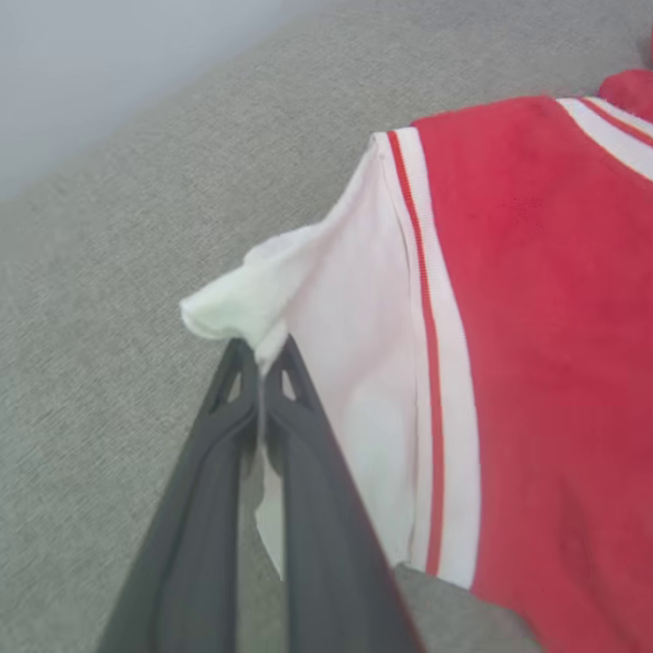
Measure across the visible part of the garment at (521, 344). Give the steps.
True span ≈ 19.1 cm
Opposite edges: (521, 99), (521, 614)
Apparent span = 614 − 99 = 515 px
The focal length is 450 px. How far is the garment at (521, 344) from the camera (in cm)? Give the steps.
Depth = focal length × true span / apparent span = 450 × 19.1 / 515 = 16.7 cm
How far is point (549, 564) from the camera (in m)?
0.136
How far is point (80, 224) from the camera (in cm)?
23.9
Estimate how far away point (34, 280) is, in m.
0.224
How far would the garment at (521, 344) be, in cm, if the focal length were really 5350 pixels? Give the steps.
Depth = focal length × true span / apparent span = 5350 × 19.1 / 515 = 198.4 cm
